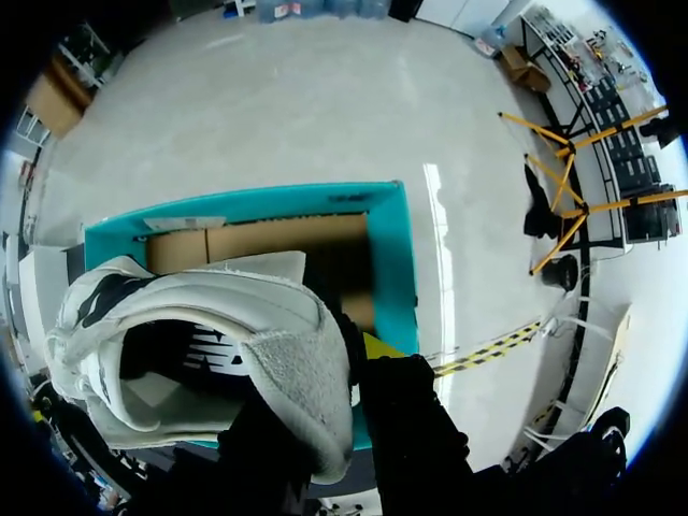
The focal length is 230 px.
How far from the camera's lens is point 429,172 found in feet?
3.871

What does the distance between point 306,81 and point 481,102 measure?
132.1 centimetres

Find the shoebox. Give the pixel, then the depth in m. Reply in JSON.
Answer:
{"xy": [393, 269], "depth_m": 0.235}

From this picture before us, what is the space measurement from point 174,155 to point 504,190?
2162 millimetres

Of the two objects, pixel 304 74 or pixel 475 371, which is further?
pixel 475 371

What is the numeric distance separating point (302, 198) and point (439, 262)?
43.93 inches

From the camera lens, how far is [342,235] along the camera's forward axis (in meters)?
0.334

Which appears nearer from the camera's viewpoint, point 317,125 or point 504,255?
point 317,125

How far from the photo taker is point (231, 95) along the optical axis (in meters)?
1.051

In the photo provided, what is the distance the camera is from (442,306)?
1.176m

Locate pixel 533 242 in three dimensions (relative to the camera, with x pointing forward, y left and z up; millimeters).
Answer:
(1284, -1418, 85)

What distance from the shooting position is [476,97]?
1259 mm

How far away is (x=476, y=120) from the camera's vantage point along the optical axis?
4.083 ft

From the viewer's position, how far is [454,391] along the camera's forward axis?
1.182m

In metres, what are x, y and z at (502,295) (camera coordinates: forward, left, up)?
(1.235, -1.041, -0.275)

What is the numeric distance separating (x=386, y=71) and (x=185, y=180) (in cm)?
145.7

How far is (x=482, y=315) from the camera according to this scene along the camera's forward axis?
3.970 feet

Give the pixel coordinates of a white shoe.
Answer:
(214, 333)
